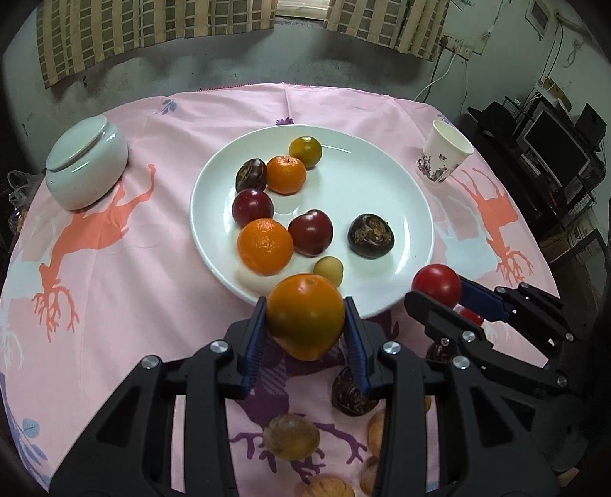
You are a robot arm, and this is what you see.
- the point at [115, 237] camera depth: 200 millimetres
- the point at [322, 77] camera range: 771 millimetres
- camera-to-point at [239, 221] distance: 211 millimetres
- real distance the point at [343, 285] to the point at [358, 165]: 168 millimetres
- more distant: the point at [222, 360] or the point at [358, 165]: The point at [358, 165]
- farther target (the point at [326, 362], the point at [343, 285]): The point at [343, 285]
